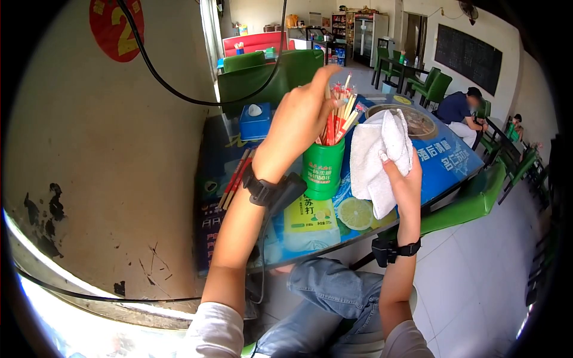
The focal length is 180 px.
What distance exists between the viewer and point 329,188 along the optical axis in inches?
16.24

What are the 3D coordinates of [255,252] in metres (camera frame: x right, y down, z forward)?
(-0.055, 0.145, 0.355)

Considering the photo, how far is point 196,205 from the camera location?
0.444 meters

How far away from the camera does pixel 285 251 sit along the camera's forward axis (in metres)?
0.353

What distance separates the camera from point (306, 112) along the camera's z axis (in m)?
0.203

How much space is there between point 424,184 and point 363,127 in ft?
1.080

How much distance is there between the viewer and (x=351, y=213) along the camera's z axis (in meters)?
0.403

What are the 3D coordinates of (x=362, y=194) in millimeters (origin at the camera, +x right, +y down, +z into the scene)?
(148, 24, 316)

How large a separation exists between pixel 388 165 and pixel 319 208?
7.75 inches

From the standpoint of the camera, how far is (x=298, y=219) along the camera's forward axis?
40.6 centimetres

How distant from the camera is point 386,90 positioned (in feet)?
9.284

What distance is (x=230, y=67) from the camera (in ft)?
4.621

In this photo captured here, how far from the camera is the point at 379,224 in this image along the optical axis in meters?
0.373

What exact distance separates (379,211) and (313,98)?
0.222 meters

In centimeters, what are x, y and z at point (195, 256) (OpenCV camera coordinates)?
(-19.1, 16.5, 34.7)
